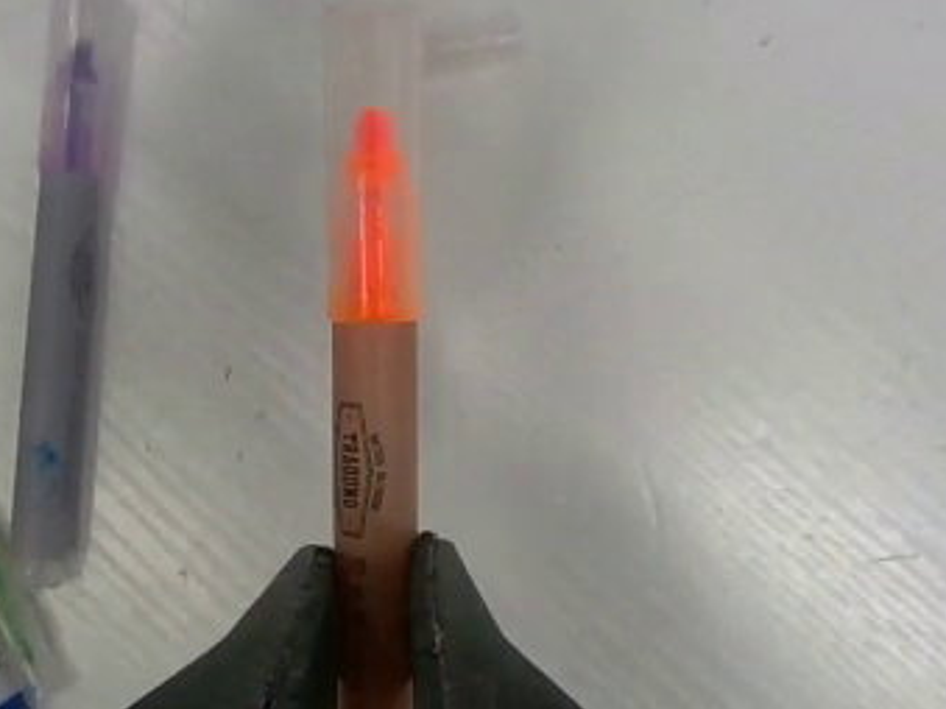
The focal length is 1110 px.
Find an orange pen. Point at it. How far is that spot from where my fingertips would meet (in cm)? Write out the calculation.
Where the fingertips would meet: at (376, 570), depth ~ 14.9 cm
Orange pen: at (369, 43), depth ~ 20.6 cm
Forward = object depth - fingertip depth = 20.6 - 14.9 = 5.7 cm
Right of the fingertips ~ -0.3 cm
Down from the fingertips ~ -9.1 cm
Distance = sqrt(forward**2 + right**2 + down**2) = sqrt(5.7**2 + (-0.3)**2 + (-9.1)**2) = 10.7 cm
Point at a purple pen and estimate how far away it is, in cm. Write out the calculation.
Pixel: (90, 20)
Opposite edges: (32, 275), (104, 281)
Apparent size = sqrt((104 - 32)**2 + (281 - 275)**2) = 72 px
True size ~ 1.4 cm
Distance from the camera = focal length * true size / apparent size = 1110 * 1.4 / 72 = 21.6 cm
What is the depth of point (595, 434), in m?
0.212
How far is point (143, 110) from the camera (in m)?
0.215
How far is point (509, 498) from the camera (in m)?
0.213
